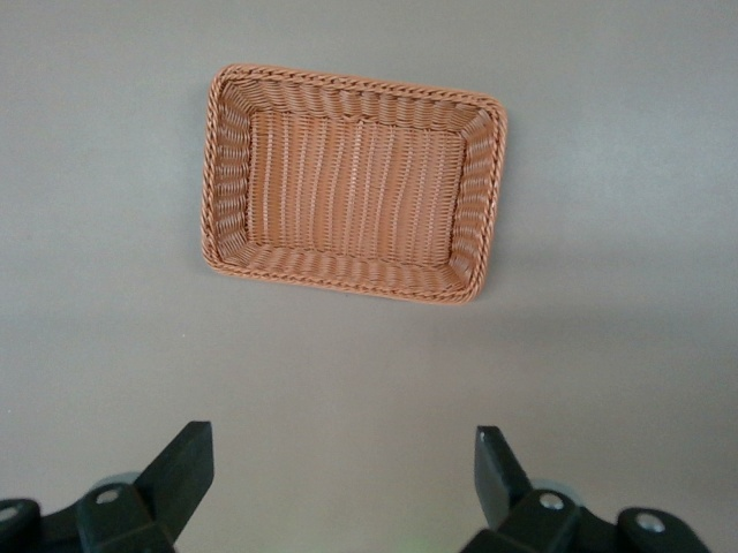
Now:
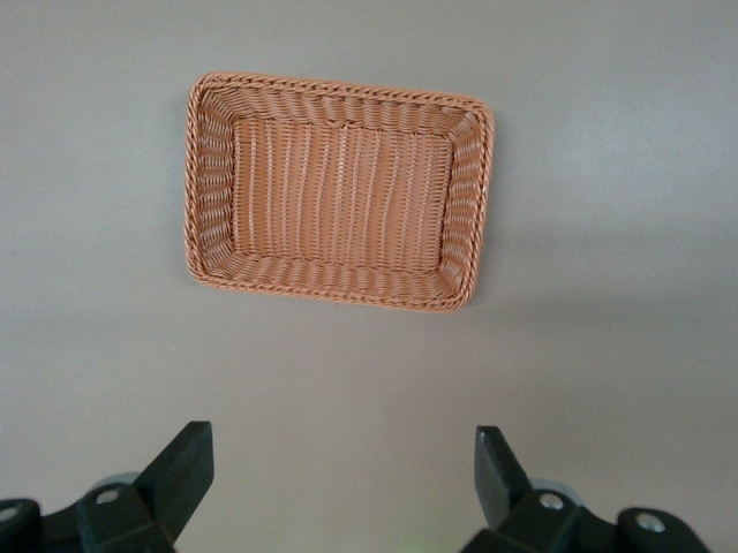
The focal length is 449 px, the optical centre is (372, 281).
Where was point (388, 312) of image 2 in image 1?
[398, 304]
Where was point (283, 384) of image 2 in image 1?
[291, 374]
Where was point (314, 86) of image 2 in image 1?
[332, 81]
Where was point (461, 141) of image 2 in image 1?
[474, 138]
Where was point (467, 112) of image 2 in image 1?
[481, 109]
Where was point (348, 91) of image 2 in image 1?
[366, 86]
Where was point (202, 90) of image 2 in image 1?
[223, 81]
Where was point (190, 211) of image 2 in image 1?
[208, 199]
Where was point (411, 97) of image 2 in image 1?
[426, 93]
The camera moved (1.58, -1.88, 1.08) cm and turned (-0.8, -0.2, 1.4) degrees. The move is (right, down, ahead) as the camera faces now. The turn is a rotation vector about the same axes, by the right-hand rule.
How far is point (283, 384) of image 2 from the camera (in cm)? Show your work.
Match in image 1: (291, 374)
Lens distortion: small
Corrected for the turn = (291, 374) rotated by (0.8, 0.2, -1.4) degrees = (295, 369)
Disparity in y = 369 - 384 = -15 px
Pixels from centre = 369 - 281 = 88 px
Depth = (focal length × move down - pixels from centre × move ahead) / disparity = (449 × (-1.88) - 88 × 1.08) / (-15) = (-844.12 - 95.04) / (-15) = -939.16 / (-15) = 62.6 cm
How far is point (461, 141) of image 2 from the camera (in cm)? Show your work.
Match in image 1: (474, 138)
Lens distortion: small
Corrected for the turn = (474, 138) rotated by (0.8, 0.2, -1.4) degrees = (473, 128)
Disparity in y = 128 - 141 = -13 px
Pixels from centre = 128 - 281 = -153 px
Depth = (focal length × move down - pixels from centre × move ahead) / disparity = (449 × (-1.88) - (-153) × 1.08) / (-13) = (-844.12 - (-165.24)) / (-13) = -678.88 / (-13) = 52.2 cm
